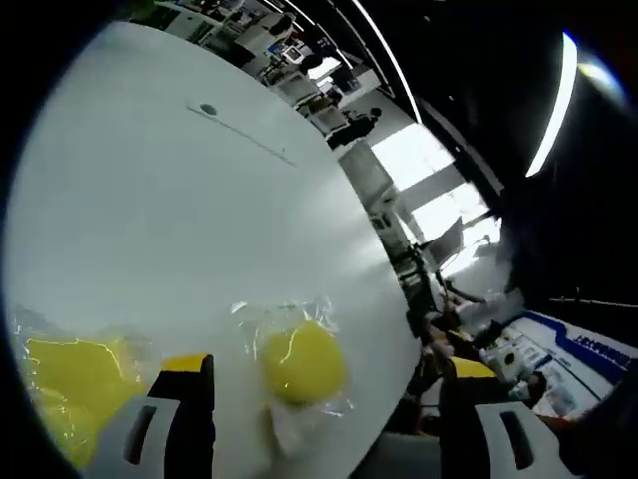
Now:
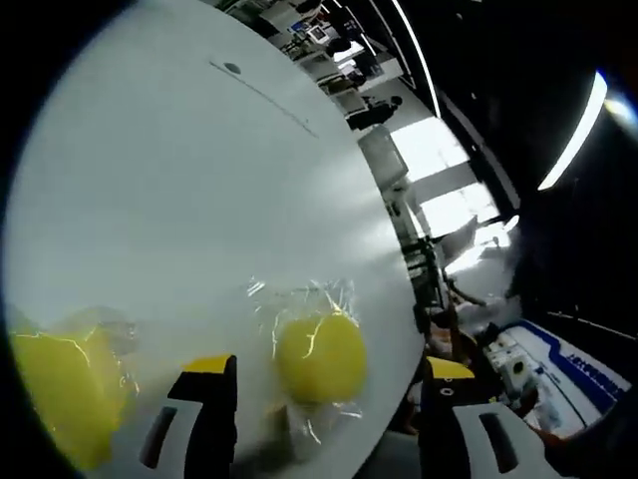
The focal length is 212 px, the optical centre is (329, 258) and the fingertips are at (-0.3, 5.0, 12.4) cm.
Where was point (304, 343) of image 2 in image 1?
[283, 349]
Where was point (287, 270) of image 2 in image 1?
[278, 289]
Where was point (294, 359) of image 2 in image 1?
[274, 364]
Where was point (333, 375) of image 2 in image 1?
[310, 376]
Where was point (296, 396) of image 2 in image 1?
[280, 398]
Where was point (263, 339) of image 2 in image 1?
[248, 349]
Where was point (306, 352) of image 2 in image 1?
[284, 357]
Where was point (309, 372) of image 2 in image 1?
[287, 374]
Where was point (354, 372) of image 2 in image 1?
[329, 374]
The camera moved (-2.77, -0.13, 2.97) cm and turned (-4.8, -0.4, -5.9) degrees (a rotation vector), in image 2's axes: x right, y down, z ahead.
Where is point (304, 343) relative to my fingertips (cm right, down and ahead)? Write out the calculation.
Match in image 1: (283, 349)
Lens distortion: too large to triangulate
Depth ≈ 14.1 cm
Right of the camera ≈ -1.8 cm
Down from the camera ≈ 6.1 cm
From the fingertips = (right, down, depth) - fingertips = (-1.8, 6.1, 14.1) - (-0.3, 5.0, 12.4) = (-1.5, 1.1, 1.7) cm
Is that point where the fingertips would close? no
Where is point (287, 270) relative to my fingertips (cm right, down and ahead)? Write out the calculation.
Match in image 1: (278, 289)
Lens distortion: too large to triangulate
Depth ≈ 19.7 cm
Right of the camera = (x - centre x) * depth / focal length = (287 - 329) * 19.7 / 212 = -3.9 cm
Down from the camera = (y - centre y) * depth / focal length = (270 - 258) * 19.7 / 212 = 1.1 cm
From the fingertips = (right, down, depth) - fingertips = (-3.9, 1.1, 19.7) - (-0.3, 5.0, 12.4) = (-3.6, -3.9, 7.3) cm
Is that point where the fingertips would close? no
